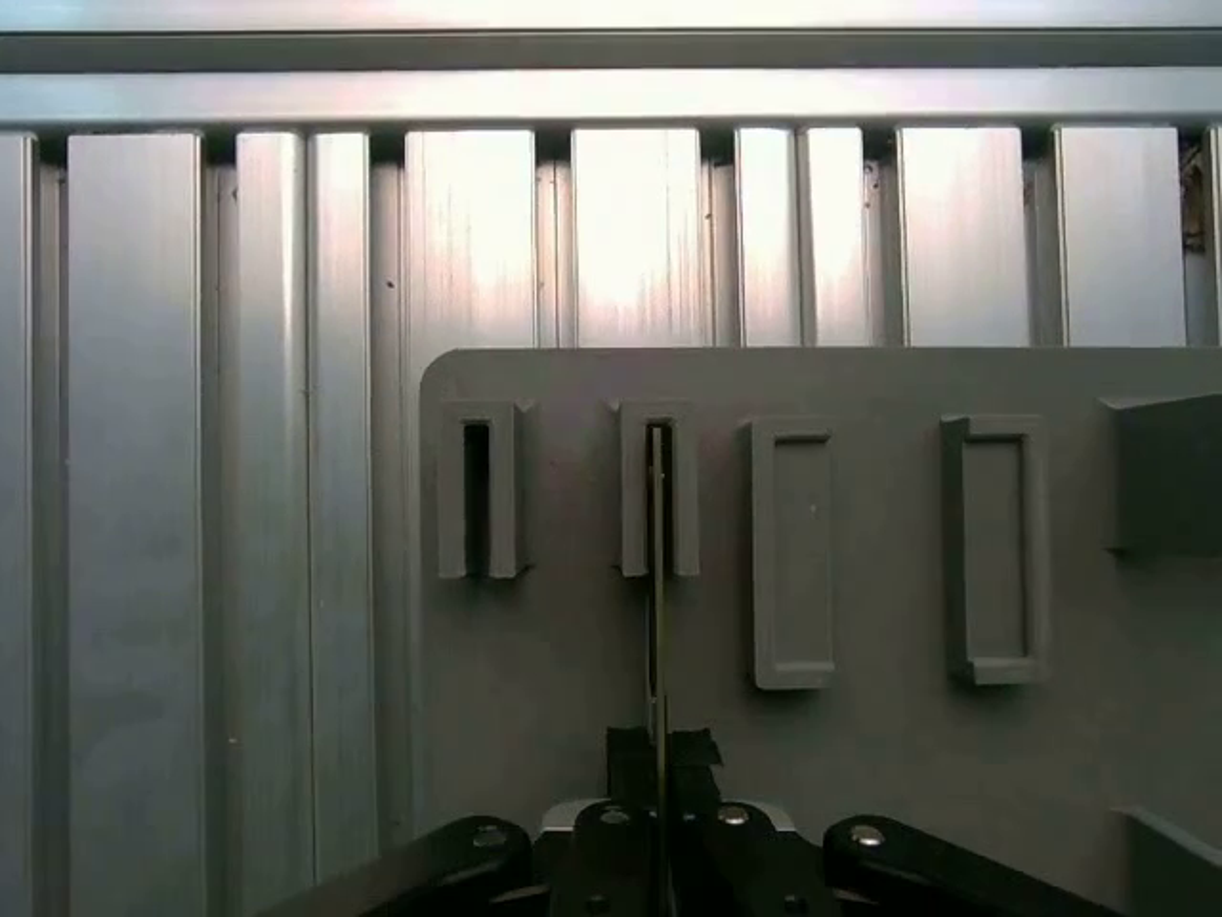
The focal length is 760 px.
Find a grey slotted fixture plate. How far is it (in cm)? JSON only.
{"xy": [1020, 768], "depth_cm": 17.3}
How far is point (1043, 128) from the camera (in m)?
0.19
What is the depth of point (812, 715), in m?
0.17
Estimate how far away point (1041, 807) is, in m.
0.17
